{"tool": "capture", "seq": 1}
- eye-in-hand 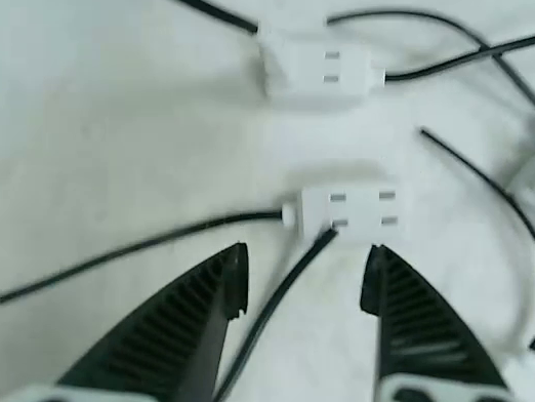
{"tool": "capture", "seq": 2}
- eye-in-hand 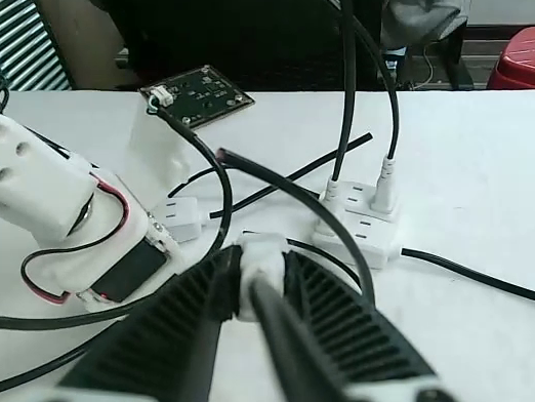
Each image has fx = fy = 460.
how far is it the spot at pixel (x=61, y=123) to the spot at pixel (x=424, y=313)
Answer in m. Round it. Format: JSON {"value_m": 0.37}
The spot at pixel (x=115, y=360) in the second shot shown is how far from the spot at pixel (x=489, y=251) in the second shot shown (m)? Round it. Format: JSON {"value_m": 0.27}
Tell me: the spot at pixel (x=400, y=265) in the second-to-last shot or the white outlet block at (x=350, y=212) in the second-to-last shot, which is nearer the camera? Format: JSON {"value": "spot at pixel (x=400, y=265) in the second-to-last shot"}
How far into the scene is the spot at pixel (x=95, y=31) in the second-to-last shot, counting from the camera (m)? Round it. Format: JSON {"value_m": 0.24}
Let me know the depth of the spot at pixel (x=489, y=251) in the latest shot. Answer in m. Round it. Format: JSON {"value_m": 0.30}
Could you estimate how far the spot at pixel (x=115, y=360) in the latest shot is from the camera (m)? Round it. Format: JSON {"value_m": 0.09}
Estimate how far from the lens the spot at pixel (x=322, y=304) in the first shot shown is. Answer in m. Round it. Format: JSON {"value_m": 0.22}
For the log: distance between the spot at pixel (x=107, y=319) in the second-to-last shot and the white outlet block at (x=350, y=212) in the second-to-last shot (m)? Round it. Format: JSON {"value_m": 0.12}
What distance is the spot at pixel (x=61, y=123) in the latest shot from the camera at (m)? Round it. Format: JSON {"value_m": 0.46}
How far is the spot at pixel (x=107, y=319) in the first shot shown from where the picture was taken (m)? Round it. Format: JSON {"value_m": 0.22}
